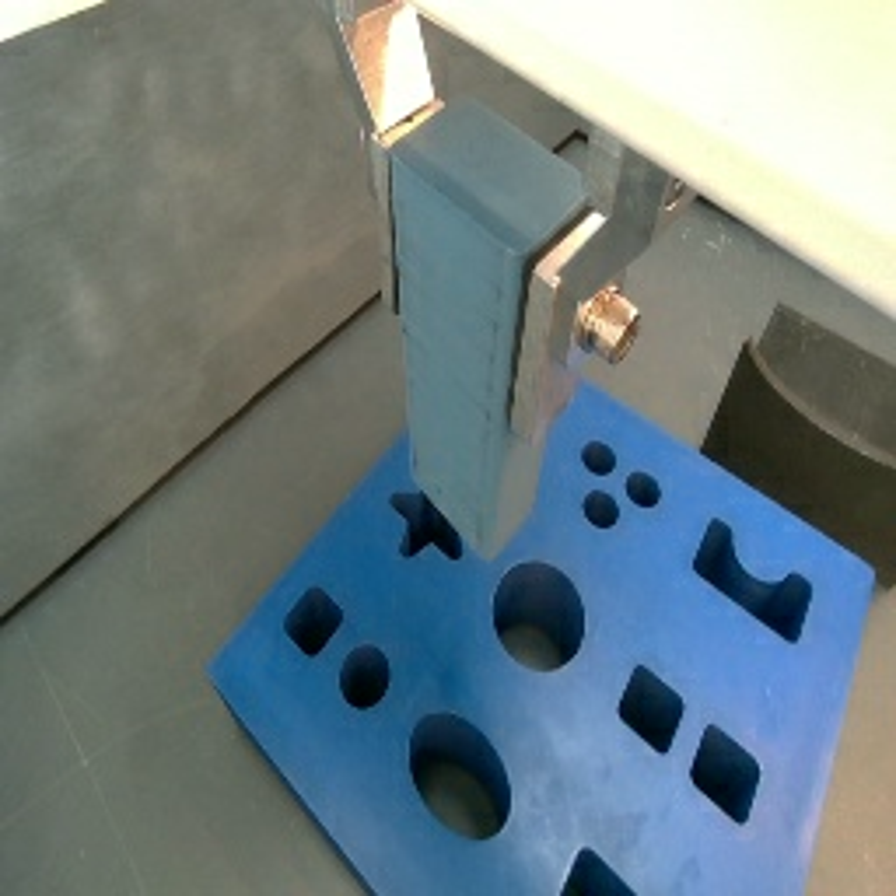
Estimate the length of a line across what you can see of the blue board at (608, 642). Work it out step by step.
Real span ≈ 28.8 cm
Edges: (229, 642), (859, 642)
Span in pixels = 859 − 229 = 630 px
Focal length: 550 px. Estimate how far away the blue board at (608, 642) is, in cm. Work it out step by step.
Distance = focal length × real span / span in pixels = 550 × 28.8 / 630 = 25.1 cm
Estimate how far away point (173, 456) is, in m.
0.358
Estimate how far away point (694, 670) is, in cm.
24.2
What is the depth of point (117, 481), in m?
0.339
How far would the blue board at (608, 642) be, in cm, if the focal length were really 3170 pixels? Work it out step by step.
Distance = focal length × real span / span in pixels = 3170 × 28.8 / 630 = 144.9 cm
